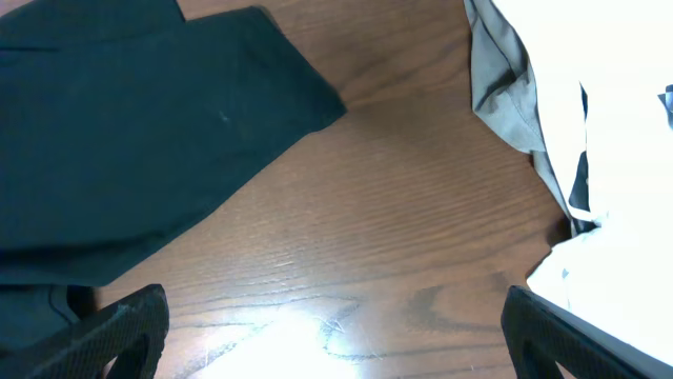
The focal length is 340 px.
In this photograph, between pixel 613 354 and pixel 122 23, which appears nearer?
pixel 613 354

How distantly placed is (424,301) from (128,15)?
1.307ft

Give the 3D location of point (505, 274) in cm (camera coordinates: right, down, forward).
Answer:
(15.7, 7.9, 30.9)

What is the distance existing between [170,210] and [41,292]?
0.137 metres

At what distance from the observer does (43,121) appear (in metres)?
0.328

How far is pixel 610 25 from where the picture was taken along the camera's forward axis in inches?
11.29

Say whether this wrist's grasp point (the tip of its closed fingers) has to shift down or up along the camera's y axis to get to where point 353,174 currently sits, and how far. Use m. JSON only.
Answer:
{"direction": "up", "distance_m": 0.048}

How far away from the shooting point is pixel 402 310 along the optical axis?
1.008ft

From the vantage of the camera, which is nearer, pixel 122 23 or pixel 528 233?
pixel 528 233

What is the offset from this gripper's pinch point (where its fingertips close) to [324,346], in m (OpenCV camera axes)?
(-0.008, 0.108, 0.210)

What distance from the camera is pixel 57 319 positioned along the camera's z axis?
30.8 centimetres

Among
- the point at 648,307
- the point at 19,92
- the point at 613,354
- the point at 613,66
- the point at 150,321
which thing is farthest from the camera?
the point at 19,92

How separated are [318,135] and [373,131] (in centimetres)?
5.3

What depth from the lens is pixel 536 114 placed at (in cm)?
29.1

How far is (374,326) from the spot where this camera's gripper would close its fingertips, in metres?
0.233

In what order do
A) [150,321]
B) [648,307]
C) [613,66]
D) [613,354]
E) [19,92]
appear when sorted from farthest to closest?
[19,92]
[613,66]
[648,307]
[150,321]
[613,354]

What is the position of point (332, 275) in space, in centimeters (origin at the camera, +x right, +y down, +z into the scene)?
(0.0, 8.0, 31.1)

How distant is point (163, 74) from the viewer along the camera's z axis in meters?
0.332

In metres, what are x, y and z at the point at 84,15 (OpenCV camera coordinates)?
(-0.249, -0.173, 0.338)

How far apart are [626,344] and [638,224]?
0.277 m

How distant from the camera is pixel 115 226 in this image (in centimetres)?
31.8

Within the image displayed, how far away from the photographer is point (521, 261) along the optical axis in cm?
31.0

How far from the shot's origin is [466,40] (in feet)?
1.086

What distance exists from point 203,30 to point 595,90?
0.360m

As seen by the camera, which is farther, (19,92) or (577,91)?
(19,92)

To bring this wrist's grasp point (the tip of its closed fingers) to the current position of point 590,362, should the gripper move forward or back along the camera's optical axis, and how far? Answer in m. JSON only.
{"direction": "back", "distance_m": 0.031}

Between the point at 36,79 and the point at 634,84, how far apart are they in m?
0.546
